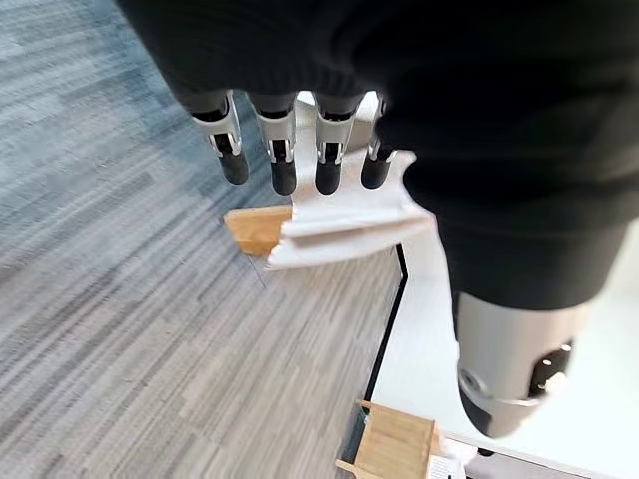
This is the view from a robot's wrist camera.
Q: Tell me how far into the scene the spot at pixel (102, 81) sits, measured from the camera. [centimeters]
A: ~62.8 centimeters.
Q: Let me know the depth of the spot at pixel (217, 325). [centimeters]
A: ~79.5 centimeters.
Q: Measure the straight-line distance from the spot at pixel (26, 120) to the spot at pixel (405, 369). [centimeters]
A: ~158.9 centimeters.
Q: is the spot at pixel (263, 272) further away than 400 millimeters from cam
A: Yes.
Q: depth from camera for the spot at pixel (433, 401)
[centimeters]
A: ~138.8 centimeters.
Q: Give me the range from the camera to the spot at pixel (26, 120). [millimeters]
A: ~529 millimeters.
